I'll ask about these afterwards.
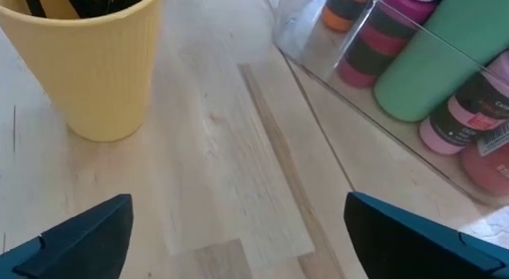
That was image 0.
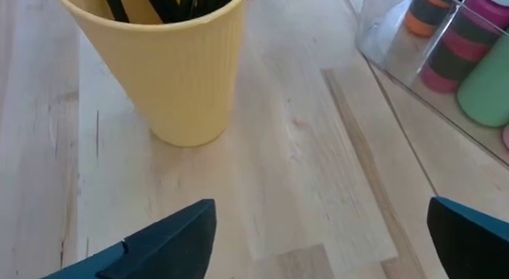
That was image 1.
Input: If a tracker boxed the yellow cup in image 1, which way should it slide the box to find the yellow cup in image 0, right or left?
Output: Left
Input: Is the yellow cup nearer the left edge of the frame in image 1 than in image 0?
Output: No
